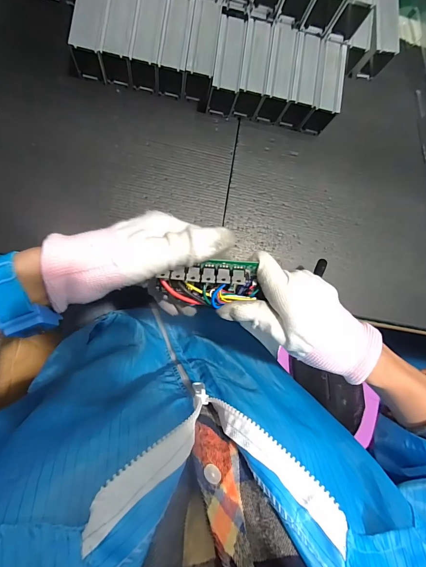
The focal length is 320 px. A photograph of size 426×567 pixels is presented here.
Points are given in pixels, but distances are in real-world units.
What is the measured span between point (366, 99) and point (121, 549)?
0.53 meters

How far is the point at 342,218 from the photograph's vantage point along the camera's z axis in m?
0.42

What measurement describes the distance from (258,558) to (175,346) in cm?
25.7

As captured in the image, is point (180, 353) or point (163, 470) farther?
point (180, 353)

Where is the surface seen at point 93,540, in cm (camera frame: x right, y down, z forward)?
(-5.1, 11.0, 13.5)

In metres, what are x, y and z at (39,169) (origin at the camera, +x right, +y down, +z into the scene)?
(-0.196, -0.129, 0.361)

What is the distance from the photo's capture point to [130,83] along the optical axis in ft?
1.23

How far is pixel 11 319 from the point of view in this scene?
196 millimetres

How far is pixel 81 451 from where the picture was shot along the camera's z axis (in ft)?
0.59

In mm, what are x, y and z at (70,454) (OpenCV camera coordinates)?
(-79, 95, 177)

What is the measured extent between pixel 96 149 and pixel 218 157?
14.5 cm

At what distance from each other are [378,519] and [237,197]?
1.094ft

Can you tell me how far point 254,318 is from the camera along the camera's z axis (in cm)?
25.0

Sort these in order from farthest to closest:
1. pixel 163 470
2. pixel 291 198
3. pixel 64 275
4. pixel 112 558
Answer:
pixel 291 198 > pixel 64 275 > pixel 163 470 > pixel 112 558

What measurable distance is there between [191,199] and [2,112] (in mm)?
231

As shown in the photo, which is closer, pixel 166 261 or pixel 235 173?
pixel 166 261

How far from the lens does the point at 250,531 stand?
0.582 ft

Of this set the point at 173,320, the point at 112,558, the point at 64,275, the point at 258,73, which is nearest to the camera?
the point at 112,558

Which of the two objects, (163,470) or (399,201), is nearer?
(163,470)

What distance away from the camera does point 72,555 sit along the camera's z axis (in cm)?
13.1

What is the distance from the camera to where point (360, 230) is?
0.42m

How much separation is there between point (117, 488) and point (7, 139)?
381 millimetres

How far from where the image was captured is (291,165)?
413 mm
